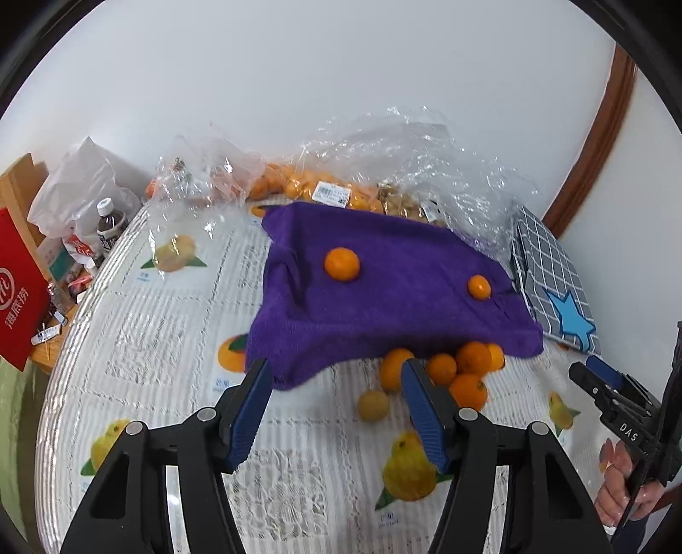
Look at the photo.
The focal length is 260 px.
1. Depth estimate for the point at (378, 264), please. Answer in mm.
341 mm
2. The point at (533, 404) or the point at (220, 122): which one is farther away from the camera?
The point at (220, 122)
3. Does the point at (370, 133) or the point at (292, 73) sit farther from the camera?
The point at (370, 133)
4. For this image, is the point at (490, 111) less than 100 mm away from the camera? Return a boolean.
False
